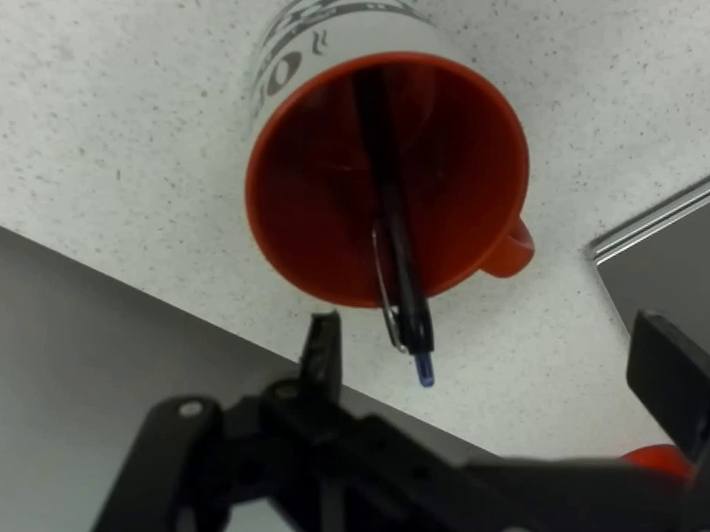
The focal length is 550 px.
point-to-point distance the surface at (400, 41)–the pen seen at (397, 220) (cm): 6
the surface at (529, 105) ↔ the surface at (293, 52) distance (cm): 13
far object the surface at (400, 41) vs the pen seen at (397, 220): pen seen at (397, 220)
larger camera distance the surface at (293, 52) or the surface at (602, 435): surface at (602, 435)
